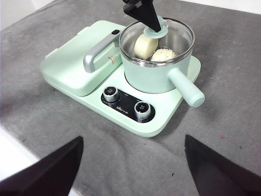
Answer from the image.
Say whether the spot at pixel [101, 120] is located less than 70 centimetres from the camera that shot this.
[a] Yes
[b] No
[a] Yes
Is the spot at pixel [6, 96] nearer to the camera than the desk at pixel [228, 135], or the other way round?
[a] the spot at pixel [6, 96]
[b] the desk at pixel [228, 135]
[b] the desk at pixel [228, 135]
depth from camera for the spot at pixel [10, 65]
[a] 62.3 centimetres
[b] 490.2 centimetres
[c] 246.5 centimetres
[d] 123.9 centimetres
[a] 62.3 centimetres
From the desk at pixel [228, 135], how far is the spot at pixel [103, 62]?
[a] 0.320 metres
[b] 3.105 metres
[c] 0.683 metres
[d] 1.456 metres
[a] 0.320 metres
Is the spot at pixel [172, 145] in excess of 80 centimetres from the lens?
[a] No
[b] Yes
[a] No
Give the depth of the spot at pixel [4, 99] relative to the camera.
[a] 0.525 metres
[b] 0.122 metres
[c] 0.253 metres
[a] 0.525 metres
